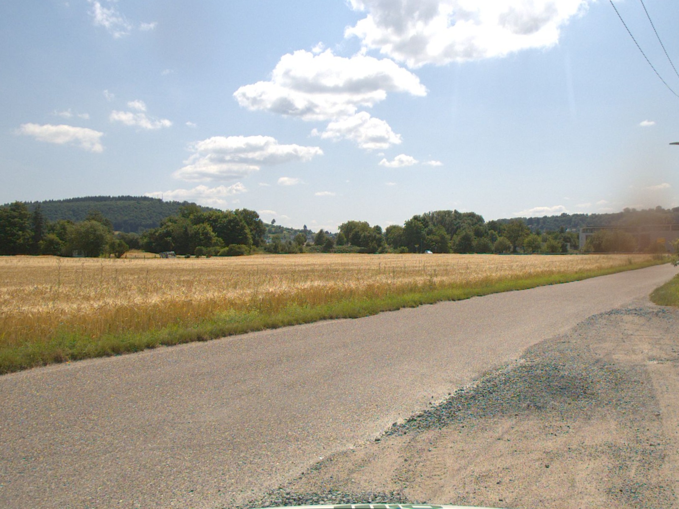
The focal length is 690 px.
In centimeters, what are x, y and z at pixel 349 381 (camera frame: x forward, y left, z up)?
(762, -11, -135)

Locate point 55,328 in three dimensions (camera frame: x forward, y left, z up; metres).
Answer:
(10.34, 4.24, -1.05)

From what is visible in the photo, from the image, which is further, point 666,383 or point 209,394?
point 666,383

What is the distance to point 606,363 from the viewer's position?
873 centimetres

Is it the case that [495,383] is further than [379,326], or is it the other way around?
[379,326]

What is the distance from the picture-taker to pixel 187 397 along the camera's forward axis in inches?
262

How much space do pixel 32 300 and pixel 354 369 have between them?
268 inches

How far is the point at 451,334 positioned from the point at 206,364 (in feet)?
15.6

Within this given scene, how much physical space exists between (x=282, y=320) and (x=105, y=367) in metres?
4.63

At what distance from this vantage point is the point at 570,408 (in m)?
6.28

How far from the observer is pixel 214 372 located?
8.03m

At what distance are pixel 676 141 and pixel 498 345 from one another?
26056 mm

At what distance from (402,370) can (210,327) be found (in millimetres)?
3887

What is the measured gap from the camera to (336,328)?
12503mm

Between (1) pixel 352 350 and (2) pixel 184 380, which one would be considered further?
(1) pixel 352 350

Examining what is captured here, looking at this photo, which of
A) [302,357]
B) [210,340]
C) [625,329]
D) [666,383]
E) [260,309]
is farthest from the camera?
[260,309]

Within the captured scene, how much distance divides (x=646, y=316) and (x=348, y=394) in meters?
9.97

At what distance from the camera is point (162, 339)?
33.3ft

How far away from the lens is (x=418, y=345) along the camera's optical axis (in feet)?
33.9

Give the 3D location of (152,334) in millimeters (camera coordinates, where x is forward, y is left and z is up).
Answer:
(10113, 2740, -1113)

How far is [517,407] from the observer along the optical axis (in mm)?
6499

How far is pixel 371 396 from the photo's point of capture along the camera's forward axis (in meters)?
7.02

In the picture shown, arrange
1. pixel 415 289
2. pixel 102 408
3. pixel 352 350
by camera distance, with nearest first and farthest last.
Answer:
pixel 102 408 → pixel 352 350 → pixel 415 289
